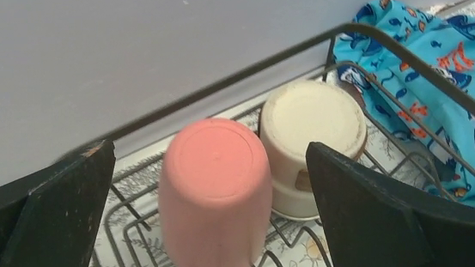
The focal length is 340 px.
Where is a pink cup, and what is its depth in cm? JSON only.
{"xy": [215, 183], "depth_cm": 16.5}
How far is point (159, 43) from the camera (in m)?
0.266
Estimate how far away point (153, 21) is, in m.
0.251
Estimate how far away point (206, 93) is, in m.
0.221
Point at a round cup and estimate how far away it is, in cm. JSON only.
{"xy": [304, 112], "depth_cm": 21.3}
